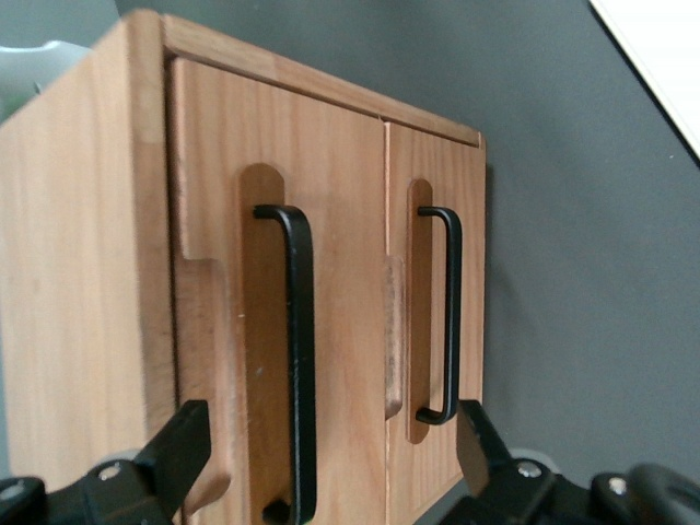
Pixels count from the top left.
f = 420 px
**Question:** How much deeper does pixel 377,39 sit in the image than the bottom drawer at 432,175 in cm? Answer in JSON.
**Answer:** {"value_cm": 15.6}

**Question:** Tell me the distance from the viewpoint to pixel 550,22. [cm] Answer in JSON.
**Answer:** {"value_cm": 37.0}

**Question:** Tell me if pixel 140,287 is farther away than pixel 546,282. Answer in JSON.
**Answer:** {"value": false}

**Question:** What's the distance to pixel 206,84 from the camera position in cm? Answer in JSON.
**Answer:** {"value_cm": 19.5}

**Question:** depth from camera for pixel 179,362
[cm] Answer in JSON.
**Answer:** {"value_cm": 19.0}

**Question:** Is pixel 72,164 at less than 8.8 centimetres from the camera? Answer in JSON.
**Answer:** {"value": false}

